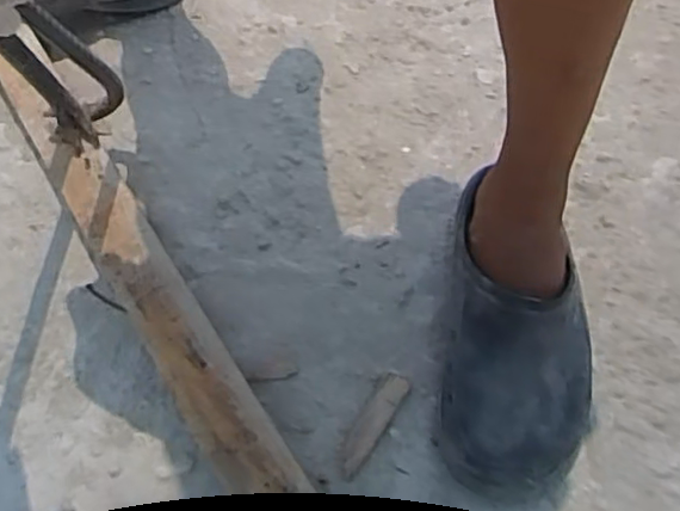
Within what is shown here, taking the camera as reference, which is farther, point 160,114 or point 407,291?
point 160,114

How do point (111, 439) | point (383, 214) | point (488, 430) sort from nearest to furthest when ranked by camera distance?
1. point (488, 430)
2. point (111, 439)
3. point (383, 214)

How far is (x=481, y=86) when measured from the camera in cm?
73.5

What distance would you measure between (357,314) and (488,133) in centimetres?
22.5

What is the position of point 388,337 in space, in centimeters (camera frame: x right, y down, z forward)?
(4.1, 7.0, 62.1)

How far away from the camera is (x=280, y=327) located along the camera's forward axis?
635 mm

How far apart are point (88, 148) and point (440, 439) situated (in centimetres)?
40.6

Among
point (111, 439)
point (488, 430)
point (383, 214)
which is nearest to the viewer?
point (488, 430)

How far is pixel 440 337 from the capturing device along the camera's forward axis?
2.029ft

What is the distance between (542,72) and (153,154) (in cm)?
41.2

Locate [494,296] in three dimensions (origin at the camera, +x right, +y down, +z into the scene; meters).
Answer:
(0.117, 0.031, 0.547)

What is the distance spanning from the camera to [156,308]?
1.942 ft

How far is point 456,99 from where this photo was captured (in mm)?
728

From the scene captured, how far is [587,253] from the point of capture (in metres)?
0.65

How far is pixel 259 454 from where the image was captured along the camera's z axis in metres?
0.53

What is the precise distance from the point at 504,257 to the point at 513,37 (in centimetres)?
16.4

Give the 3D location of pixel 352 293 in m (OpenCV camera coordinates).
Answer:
(0.011, 0.033, 0.643)

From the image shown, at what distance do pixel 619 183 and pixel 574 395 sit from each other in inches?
8.89

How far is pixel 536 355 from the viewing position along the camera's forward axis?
55.0 cm

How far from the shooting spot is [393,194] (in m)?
0.69

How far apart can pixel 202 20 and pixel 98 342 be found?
378 mm

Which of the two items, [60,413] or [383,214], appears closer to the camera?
[60,413]

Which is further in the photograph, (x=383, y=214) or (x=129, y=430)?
(x=383, y=214)
